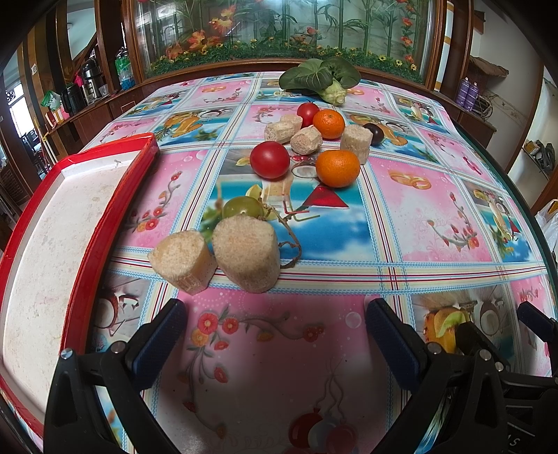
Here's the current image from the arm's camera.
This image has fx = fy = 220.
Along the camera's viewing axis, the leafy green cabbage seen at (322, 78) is 26.8 cm out.
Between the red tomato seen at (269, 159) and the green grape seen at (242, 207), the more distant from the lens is the red tomato.
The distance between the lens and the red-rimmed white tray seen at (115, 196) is 12.5 cm.
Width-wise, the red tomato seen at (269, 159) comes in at 3.0 cm.
